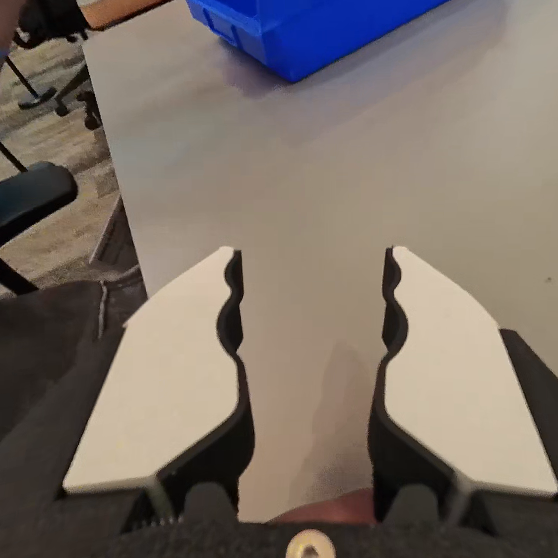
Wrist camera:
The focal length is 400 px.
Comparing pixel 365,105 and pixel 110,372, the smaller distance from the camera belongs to pixel 110,372.
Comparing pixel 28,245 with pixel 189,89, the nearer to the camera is pixel 189,89.
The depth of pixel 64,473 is 6.5 cm.
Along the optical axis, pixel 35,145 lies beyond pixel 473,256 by 208.6 cm.
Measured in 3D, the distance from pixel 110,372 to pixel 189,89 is 40.7 cm.
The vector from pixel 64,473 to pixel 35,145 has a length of 265.6 cm.
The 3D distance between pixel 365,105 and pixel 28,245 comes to 174.3 cm.
